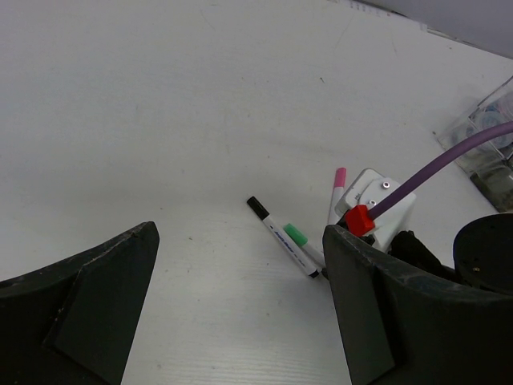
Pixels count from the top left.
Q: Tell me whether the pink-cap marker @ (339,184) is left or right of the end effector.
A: right
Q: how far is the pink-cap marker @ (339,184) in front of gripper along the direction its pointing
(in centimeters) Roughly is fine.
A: ~20 cm
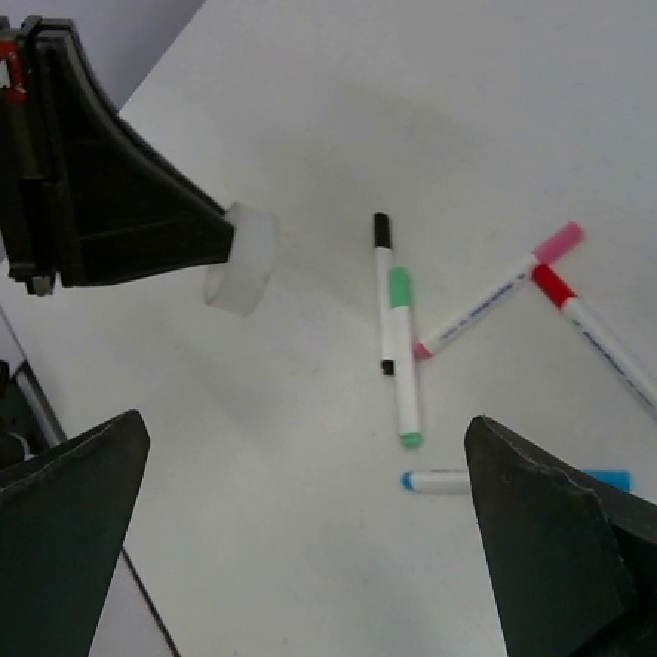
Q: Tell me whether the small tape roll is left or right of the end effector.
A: left
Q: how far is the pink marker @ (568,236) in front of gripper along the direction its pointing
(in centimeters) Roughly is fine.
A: ~20 cm
